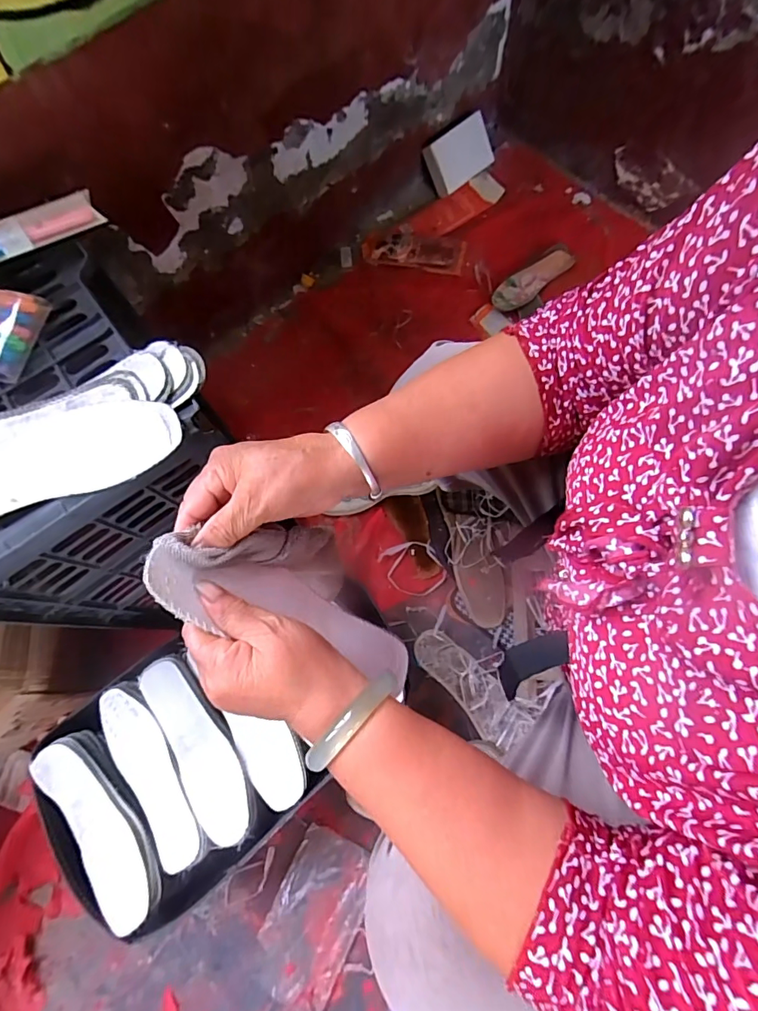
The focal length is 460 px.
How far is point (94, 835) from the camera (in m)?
0.548
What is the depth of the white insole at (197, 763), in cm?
57.5
